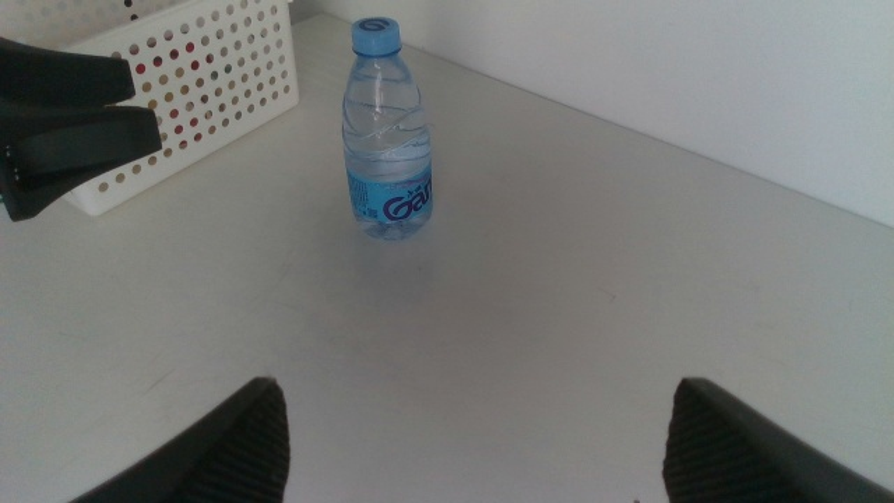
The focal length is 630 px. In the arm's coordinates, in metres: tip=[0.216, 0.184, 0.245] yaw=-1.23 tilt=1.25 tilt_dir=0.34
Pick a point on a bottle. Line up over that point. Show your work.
Bottle: at (387, 133)
Going straight down, the gripper lands: below the image
Offset right in the image: about -0.049 m
Offset up in the image: about 0.323 m
Image right, in the arm's axes = (cos(yaw), sin(yaw)) = (cos(-1.23), sin(-1.23)) = (0.334, -0.942)
Image up, in the arm's axes = (-sin(yaw), cos(yaw)) = (0.942, 0.334)
Move = offset right * image right + offset up * image up = -0.049 * (0.334, -0.942) + 0.323 * (0.942, 0.334) = (0.288, 0.154) m
New position = tip + move = (0.216, 0.184) + (0.288, 0.154) = (0.504, 0.338) m
Length of the move = sqrt(0.288^2 + 0.154^2) = 0.327 m
Lined up to begin with (within 0.02 m)? 0.327 >= 0.02, so no
